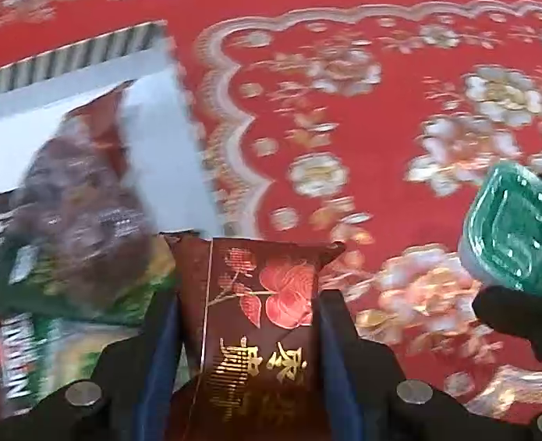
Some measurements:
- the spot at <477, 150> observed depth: 0.253 m.
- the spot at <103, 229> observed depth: 0.165 m.
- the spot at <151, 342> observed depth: 0.098 m.
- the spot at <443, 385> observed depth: 0.187 m.
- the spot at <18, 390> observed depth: 0.170 m.
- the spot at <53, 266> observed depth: 0.189 m.
